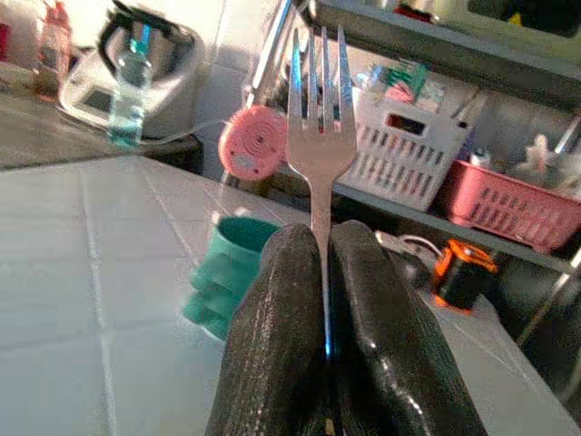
Prompt: From the camera's point of view, which is nearer: the spot at pixel (x=344, y=272) or the spot at pixel (x=126, y=282)?
[1] the spot at pixel (x=126, y=282)
[2] the spot at pixel (x=344, y=272)
Response: [2] the spot at pixel (x=344, y=272)

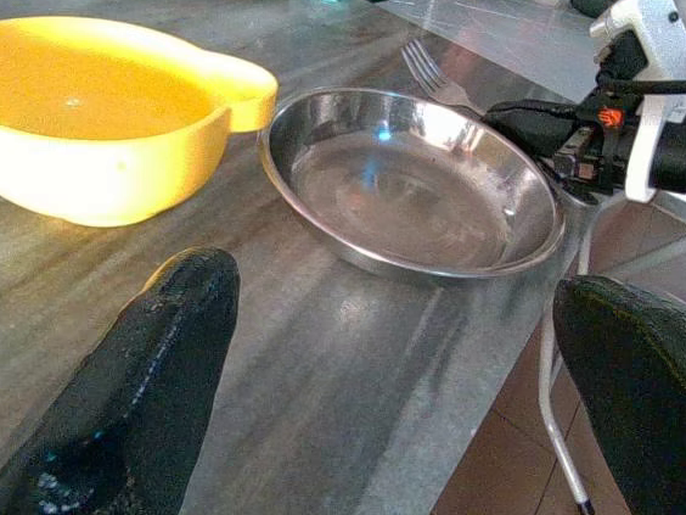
Prompt: From the camera's point of view, which is nearer: the spot at pixel (x=505, y=235) or the spot at pixel (x=291, y=374)?
[1] the spot at pixel (x=291, y=374)
[2] the spot at pixel (x=505, y=235)
Response: [1] the spot at pixel (x=291, y=374)

